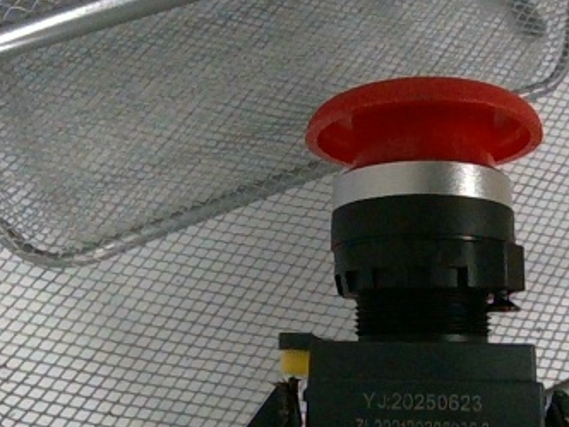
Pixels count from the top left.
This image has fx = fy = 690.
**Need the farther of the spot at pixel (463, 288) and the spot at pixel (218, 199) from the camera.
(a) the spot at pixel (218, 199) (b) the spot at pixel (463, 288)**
a

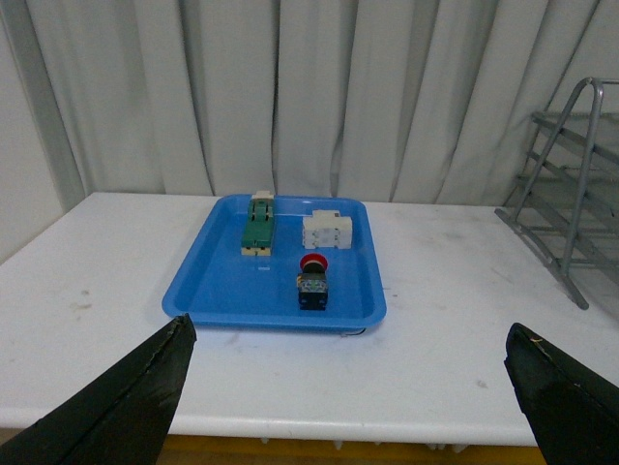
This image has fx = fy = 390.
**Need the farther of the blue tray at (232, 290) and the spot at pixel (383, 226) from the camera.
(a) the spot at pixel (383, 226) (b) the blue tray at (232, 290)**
a

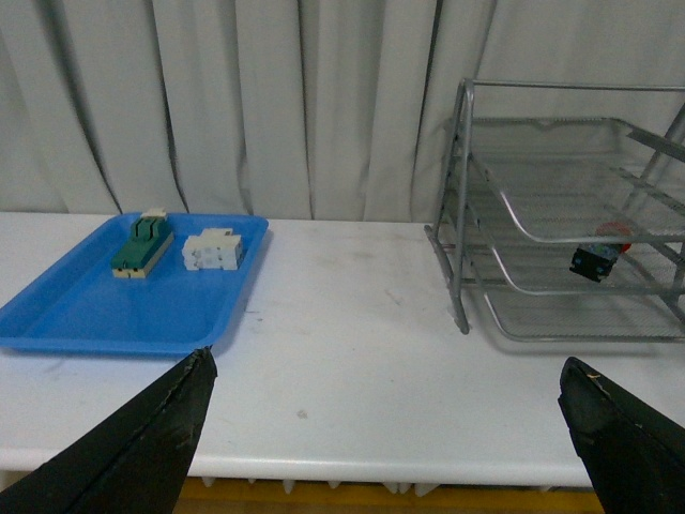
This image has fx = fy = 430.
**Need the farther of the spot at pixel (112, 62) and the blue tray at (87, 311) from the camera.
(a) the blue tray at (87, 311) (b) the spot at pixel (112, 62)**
b

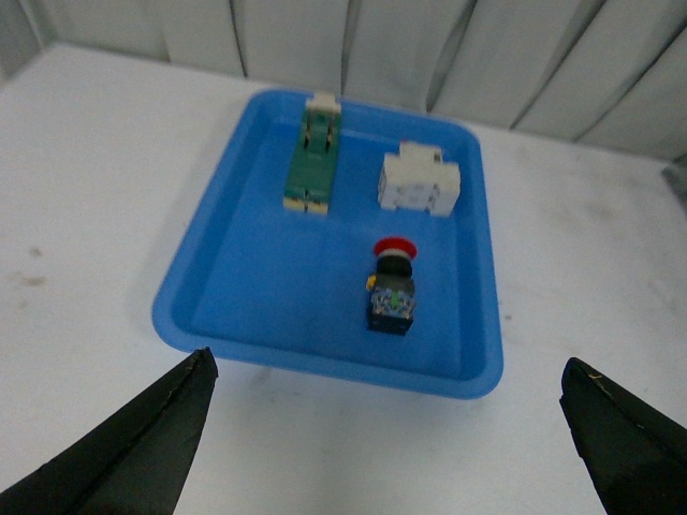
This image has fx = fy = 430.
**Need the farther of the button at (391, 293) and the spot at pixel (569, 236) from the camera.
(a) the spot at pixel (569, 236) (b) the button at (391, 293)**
a

